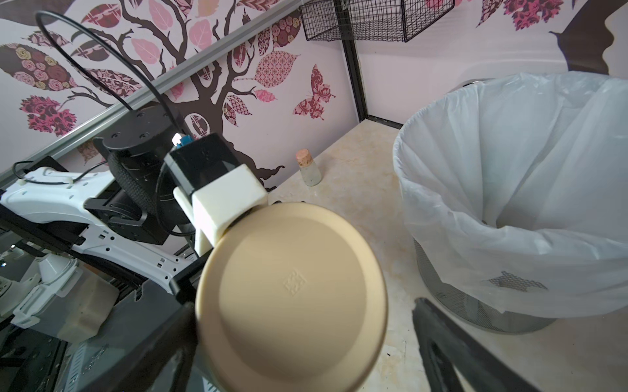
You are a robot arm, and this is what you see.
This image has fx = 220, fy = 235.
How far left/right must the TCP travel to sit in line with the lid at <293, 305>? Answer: Left 0.006 m
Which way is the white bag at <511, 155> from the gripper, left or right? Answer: Right
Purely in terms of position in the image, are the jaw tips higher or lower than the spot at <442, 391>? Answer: Higher
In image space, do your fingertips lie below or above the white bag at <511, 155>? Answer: Below
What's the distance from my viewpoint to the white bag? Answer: 0.343 m
